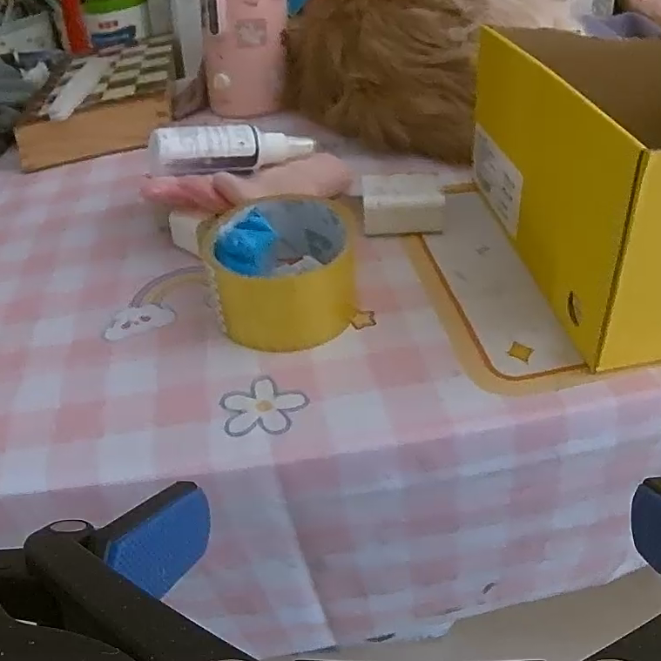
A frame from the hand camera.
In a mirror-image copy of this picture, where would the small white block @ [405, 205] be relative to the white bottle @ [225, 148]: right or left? left
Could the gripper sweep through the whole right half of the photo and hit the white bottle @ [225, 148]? no
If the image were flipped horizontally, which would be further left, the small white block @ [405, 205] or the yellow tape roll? the small white block
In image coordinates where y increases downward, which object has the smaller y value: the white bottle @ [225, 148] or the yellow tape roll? the white bottle
